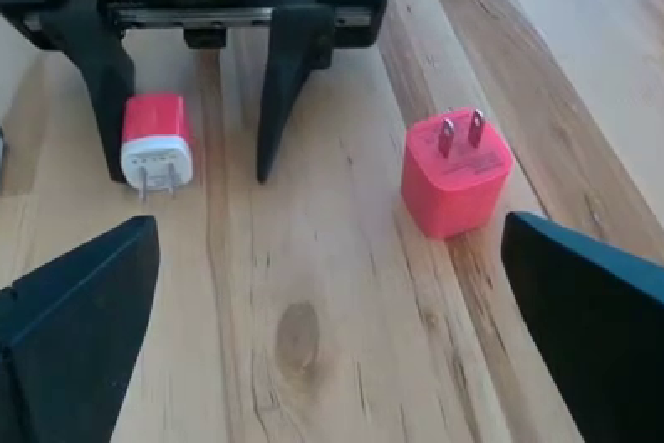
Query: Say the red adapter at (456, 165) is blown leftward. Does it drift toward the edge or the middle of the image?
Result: the middle
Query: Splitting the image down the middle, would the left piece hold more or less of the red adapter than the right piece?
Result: less
